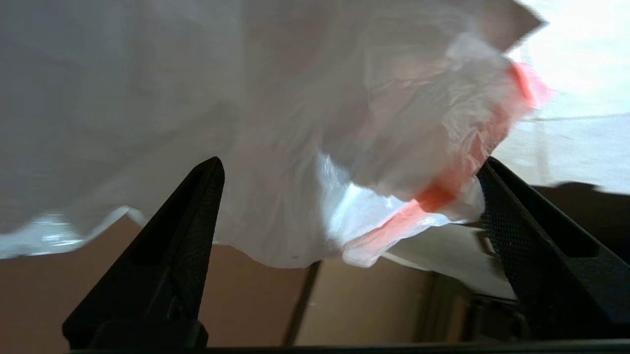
Estimate the distance from the camera to the spot at pixel (274, 316). Tell me briefly.
=> 46.6 cm, roughly.
Of the two, the spot at pixel (627, 165) and the spot at pixel (594, 214), which one is farther back? Tell me briefly.
=> Looks like the spot at pixel (594, 214).
So how much further back is the spot at pixel (602, 84) than the spot at pixel (608, 20), then? Tell me briefly.
=> Around 3.8 cm, I think.
For this image, is the spot at pixel (516, 139) less than 20 cm away from the camera? Yes or no?
=> no
